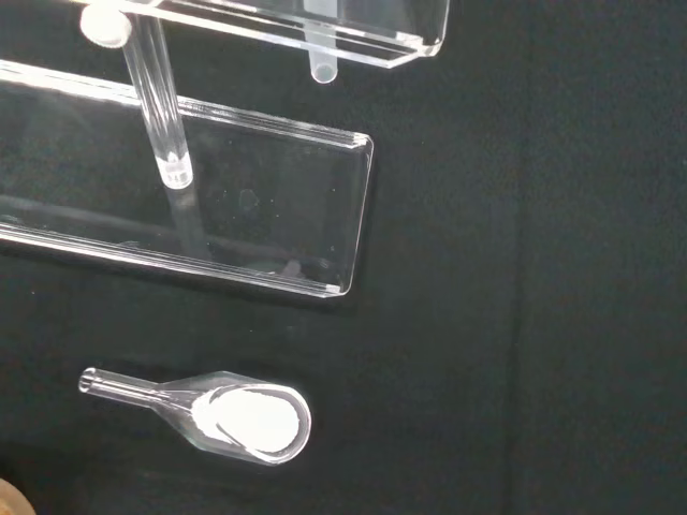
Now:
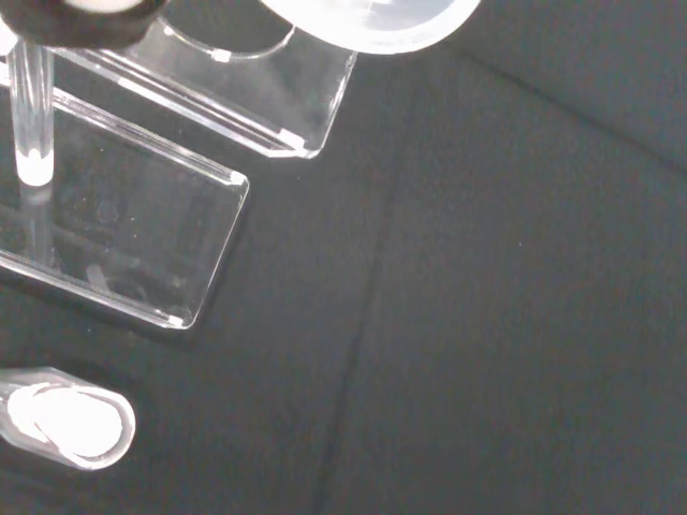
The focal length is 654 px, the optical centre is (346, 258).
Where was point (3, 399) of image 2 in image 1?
[187, 408]
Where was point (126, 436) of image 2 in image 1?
[304, 427]
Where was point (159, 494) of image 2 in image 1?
[348, 481]
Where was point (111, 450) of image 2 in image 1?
[292, 442]
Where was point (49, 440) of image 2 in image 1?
[234, 440]
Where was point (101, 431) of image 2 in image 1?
[280, 425]
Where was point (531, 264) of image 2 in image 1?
out of view
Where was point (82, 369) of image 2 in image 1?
[252, 368]
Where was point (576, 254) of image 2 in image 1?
out of view
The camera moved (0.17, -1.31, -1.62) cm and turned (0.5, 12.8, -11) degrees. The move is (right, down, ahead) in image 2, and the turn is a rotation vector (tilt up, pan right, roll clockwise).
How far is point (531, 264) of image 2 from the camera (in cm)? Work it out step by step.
Match in image 1: out of view, so can't triangulate
Depth ≈ 45.0 cm
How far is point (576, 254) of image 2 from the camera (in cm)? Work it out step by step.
Match in image 1: out of view, so can't triangulate
Depth ≈ 47.0 cm
